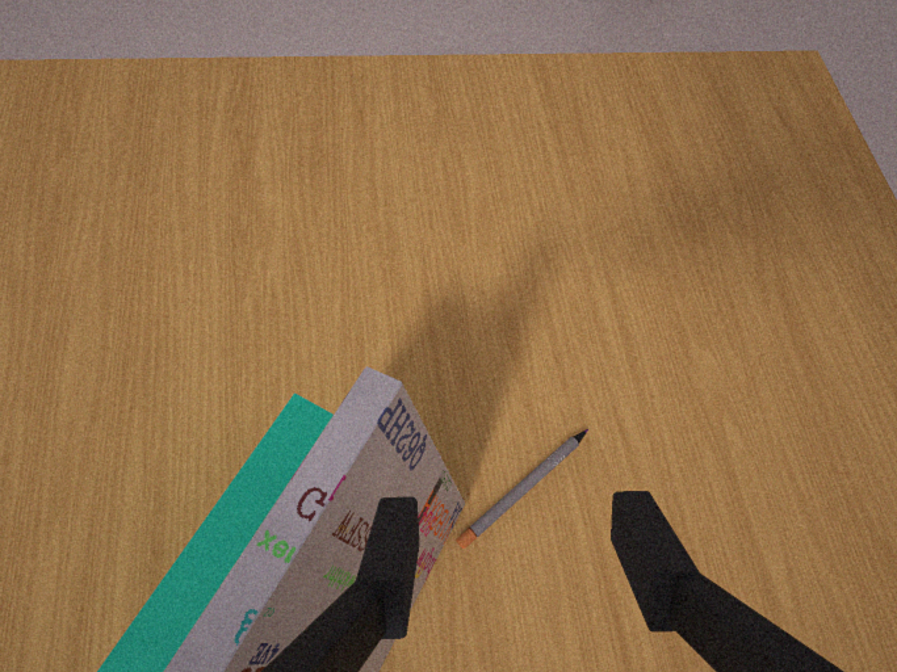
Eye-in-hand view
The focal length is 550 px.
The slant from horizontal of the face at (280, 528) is 15°.
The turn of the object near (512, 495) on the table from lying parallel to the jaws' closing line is 39°.
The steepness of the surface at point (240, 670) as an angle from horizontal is 75°.
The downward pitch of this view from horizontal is 66°.
